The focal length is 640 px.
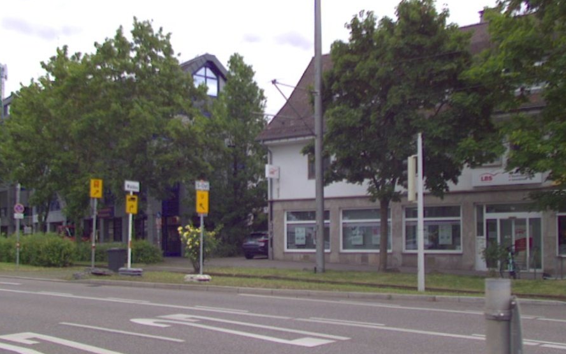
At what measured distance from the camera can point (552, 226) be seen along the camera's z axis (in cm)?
2643

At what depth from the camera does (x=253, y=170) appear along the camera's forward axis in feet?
134

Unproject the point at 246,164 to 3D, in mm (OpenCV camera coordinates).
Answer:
(-2376, -744, 40210)

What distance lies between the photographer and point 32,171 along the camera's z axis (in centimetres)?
4746

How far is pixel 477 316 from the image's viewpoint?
11983 mm

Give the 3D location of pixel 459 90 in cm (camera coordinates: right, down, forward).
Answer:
(589, -278, 2204)

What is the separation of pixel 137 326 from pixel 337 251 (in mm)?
22035

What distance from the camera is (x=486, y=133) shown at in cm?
2417

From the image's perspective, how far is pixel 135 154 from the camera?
1364 inches

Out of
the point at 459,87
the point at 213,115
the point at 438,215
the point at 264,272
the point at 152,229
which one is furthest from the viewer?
the point at 152,229

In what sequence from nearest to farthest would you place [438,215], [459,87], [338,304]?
[338,304] → [459,87] → [438,215]

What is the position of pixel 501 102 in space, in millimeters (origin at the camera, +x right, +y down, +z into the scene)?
(7606, -2497, 22981)

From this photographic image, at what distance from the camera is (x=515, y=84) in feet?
75.3

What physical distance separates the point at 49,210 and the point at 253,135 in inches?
740

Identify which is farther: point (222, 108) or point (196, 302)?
point (222, 108)

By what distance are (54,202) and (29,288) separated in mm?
34311

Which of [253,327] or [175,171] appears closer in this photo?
[253,327]

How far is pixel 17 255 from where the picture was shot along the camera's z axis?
32.2 meters

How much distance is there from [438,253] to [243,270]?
37.7 ft

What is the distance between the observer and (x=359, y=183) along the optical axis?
2679 centimetres

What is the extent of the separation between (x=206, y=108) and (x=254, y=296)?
23.3 metres

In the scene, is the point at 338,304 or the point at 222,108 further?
the point at 222,108

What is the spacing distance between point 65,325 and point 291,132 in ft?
78.0
